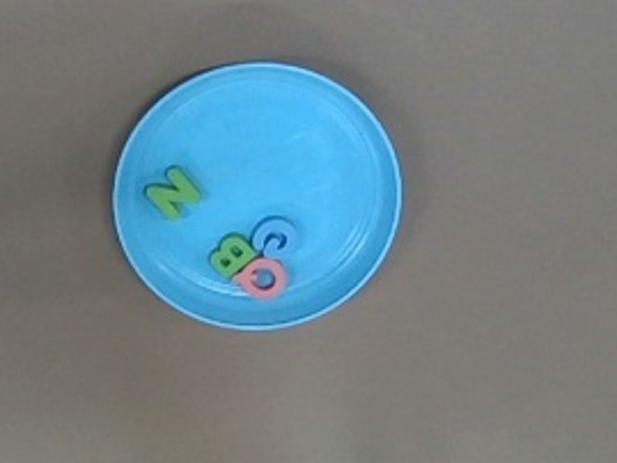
Give the depth of the surface at (331, 296) relative to the camera. (in millimetres)
=> 658 mm.
How far away does the surface at (136, 232) sit from the point where this was shot? (in millimetres)
=> 624 mm.
how far away is the surface at (331, 296) from the surface at (136, 232)
(in millimetres)
=> 149 mm.
Report the depth value at the surface at (47, 347). (in millimetres)
=> 669 mm.
Estimate how far from the lens the surface at (533, 106) is. (in millimetres)
=> 639 mm.
For this image, determine the depth of the surface at (294, 411). (in millimetres)
=> 716 mm.
How much is the distance from the surface at (430, 26) to the surface at (466, 79)? (in millimetres)
=> 46 mm.
how far away is the surface at (430, 26) from the camera in this shot
(in millimetres)
=> 608 mm.
